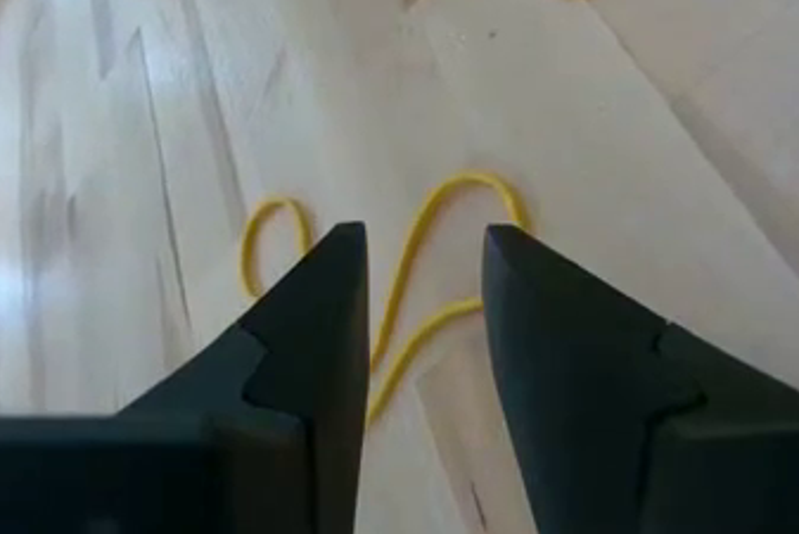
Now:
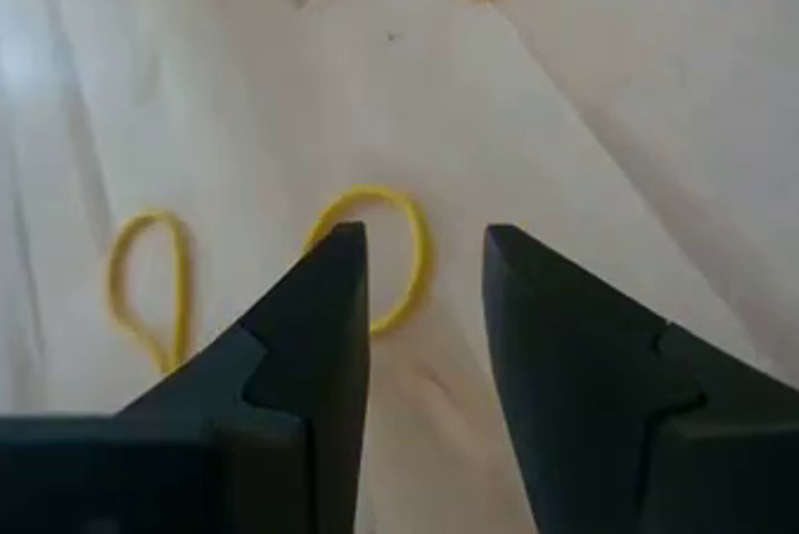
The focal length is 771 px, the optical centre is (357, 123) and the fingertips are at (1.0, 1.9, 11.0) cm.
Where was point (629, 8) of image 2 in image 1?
[715, 0]
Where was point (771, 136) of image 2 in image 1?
out of view
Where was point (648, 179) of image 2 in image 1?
[732, 165]
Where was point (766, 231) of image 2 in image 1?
out of view
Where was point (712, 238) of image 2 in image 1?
[795, 224]
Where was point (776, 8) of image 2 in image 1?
out of view
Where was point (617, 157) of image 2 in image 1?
[702, 145]
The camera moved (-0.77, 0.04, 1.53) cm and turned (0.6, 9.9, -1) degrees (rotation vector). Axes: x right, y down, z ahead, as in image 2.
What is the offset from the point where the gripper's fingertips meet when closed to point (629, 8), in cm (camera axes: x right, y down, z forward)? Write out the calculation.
In image 1: (715, 0)
Lens distortion: small
With the camera's turn undone = (715, 0) rotated by (-0.6, -9.9, 1) degrees = (565, 20)
Disparity in x = 565 - 629 = -64 px
Pixels from centre = 565 - 357 = 208 px
Depth = (focal length * move right - pixels from centre * move ahead) / disparity = (771 * (-0.77) - 208 * 1.53) / (-64) = (-593.67 - 318.24) / (-64) = -911.91 / (-64) = 14.2 cm
Right of the camera = (x - centre x) * depth / focal length = (629 - 357) * 14.2 / 771 = 5.0 cm
Down from the camera = (y - centre y) * depth / focal length = (8 - 123) * 14.2 / 771 = -2.1 cm
From the fingertips = (right, down, depth) - fingertips = (5.0, -2.1, 14.2) - (1.0, 1.9, 11.0) = (4.0, -4.0, 3.2) cm
Between the fingers? no
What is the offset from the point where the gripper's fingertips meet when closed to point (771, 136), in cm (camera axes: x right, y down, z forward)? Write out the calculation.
In image 1: out of view, so can't triangulate
Estimated depth ~ 12.5 cm
Right of the camera = (x - centre x) * depth / focal length = (771 - 357) * 12.5 / 771 = 6.7 cm
Down from the camera = (y - centre y) * depth / focal length = (136 - 123) * 12.5 / 771 = 0.2 cm
From the fingertips = (right, down, depth) - fingertips = (6.7, 0.2, 12.5) - (1.0, 1.9, 11.0) = (5.7, -1.7, 1.5) cm
Between the fingers? no
